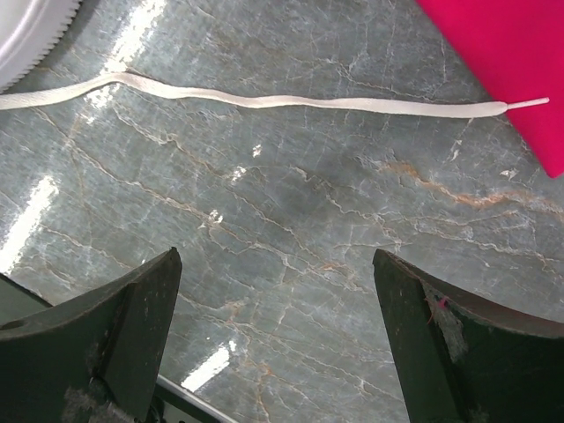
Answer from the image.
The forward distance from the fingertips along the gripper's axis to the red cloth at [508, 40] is 0.102m.
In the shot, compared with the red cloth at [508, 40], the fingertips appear lower.
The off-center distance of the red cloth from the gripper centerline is 0.121m right.
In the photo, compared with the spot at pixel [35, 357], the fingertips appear higher.
